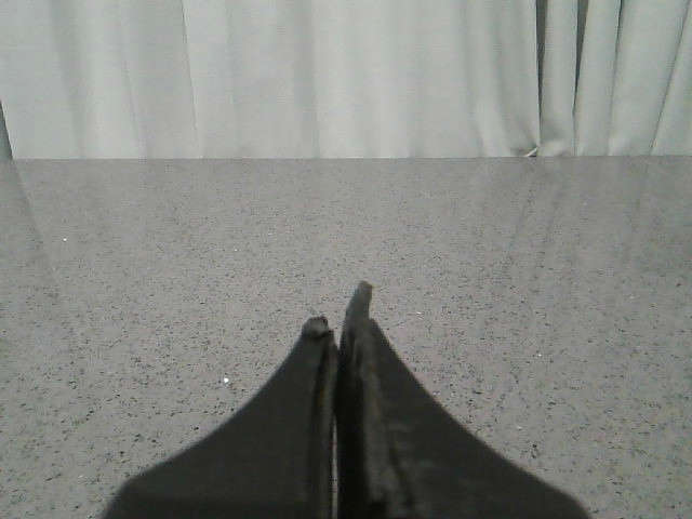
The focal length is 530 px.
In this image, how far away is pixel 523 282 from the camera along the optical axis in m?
0.484

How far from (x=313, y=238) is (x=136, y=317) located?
201 mm

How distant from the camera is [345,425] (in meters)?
0.099

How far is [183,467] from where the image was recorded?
62 mm

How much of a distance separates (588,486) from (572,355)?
11.7 centimetres

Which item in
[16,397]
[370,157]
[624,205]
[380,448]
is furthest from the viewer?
[370,157]

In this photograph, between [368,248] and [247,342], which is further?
[368,248]

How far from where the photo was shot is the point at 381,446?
7.2 cm

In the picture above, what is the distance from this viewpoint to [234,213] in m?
0.634

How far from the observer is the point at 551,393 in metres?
0.355

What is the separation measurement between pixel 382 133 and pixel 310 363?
29.41 inches

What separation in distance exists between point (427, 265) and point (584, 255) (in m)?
0.159

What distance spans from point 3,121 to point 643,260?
884 millimetres

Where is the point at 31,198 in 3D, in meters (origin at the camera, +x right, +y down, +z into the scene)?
(-0.402, -0.047, 0.683)

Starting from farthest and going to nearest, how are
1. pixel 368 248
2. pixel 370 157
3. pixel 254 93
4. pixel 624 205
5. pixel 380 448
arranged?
pixel 370 157 → pixel 254 93 → pixel 624 205 → pixel 368 248 → pixel 380 448

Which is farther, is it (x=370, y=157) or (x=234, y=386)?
(x=370, y=157)

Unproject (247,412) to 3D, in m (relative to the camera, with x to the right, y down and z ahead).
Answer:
(-0.015, 0.026, 0.079)

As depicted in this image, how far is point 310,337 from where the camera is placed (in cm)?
11.0

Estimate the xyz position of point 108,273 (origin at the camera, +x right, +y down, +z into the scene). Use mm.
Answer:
(-226, 36, 507)

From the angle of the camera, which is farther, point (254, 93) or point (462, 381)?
point (254, 93)

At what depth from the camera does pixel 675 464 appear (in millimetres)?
301

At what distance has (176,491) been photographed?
0.185ft

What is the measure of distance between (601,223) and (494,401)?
1.114 ft
